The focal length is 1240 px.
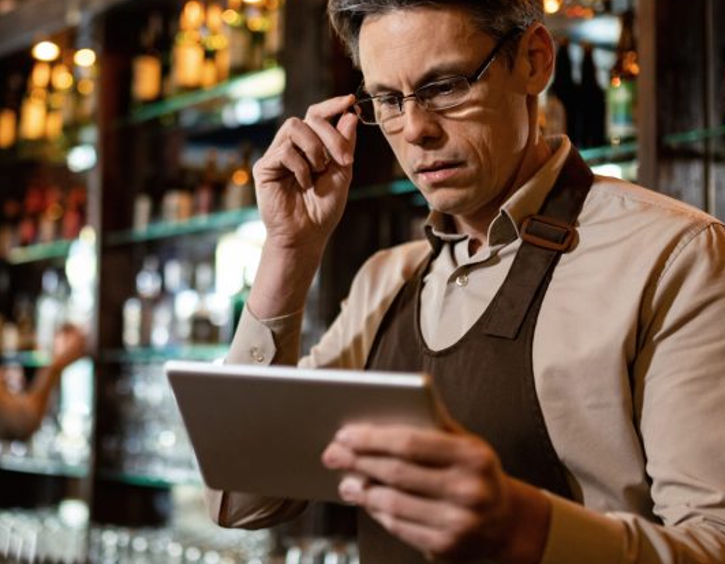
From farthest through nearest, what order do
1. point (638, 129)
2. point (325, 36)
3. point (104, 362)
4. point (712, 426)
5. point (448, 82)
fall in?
1. point (104, 362)
2. point (325, 36)
3. point (638, 129)
4. point (448, 82)
5. point (712, 426)

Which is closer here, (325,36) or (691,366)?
(691,366)

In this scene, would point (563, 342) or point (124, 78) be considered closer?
point (563, 342)

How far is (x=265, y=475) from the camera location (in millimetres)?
1308

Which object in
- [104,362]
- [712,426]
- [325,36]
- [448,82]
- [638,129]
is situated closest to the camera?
[712,426]

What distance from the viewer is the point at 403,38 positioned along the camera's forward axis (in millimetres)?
1577

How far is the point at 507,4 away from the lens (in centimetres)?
157

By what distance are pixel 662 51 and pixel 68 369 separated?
301cm

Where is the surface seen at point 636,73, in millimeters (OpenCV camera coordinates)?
(619, -473, 2885)

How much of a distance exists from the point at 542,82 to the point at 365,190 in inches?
64.9

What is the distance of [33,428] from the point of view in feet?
13.0

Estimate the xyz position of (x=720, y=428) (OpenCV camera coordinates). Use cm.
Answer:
(36, 15, 129)

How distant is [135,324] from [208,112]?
78cm

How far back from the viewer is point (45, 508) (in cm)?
510

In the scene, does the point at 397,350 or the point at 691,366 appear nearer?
the point at 691,366

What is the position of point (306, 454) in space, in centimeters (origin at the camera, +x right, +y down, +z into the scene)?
(-5, 17, 121)

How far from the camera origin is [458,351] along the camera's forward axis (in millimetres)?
1591

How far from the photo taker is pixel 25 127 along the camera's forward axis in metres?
5.03

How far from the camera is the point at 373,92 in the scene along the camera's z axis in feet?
5.35

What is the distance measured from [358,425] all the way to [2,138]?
4.45 m

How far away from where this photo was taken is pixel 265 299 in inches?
67.3

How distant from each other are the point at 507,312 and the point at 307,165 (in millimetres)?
377

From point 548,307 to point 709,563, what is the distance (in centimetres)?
42
